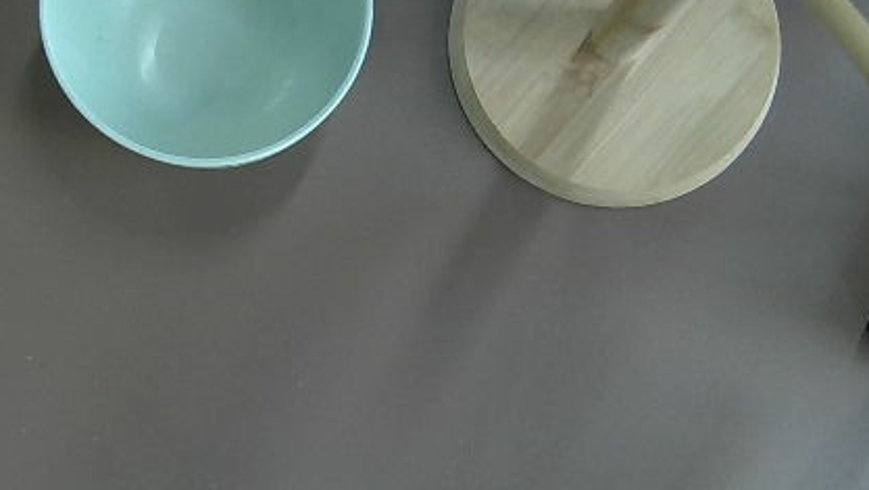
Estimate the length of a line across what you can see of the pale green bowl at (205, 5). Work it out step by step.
True size ≈ 13.4 cm
Edge pixels: (40, 7), (371, 7)
Apparent size = 371 - 40 = 331 px
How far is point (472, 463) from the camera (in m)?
0.426
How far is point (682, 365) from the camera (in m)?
0.433
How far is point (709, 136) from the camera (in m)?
0.433
